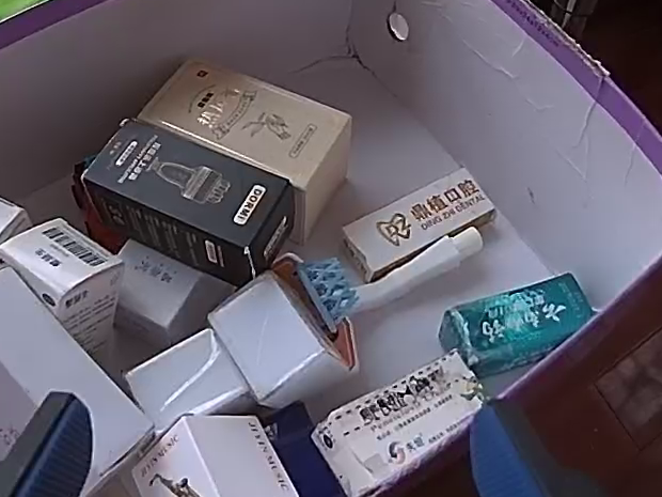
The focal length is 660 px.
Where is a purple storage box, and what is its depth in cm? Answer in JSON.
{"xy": [472, 81], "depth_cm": 32.7}
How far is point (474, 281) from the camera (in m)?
0.323
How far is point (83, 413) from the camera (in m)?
0.111
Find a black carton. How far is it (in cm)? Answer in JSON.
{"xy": [169, 192], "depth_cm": 26.5}
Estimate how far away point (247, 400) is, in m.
0.254
